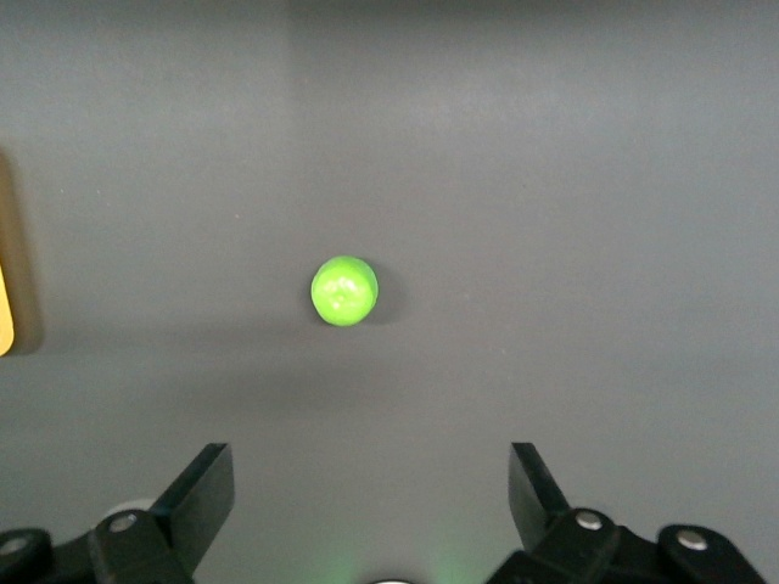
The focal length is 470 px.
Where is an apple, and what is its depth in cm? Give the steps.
Position in the image: (345, 291)
Opposite edges: (345, 256), (345, 326)
Size in the image = 326 - 256 = 70 px
True size ≈ 8.0 cm
Distance from the camera = focal length × true size / size in the image = 470 × 8.0 / 70 = 53.7 cm
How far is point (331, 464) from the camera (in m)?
0.636
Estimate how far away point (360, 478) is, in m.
0.642
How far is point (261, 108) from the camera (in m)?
0.528
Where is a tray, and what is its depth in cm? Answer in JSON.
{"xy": [5, 304], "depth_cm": 55.8}
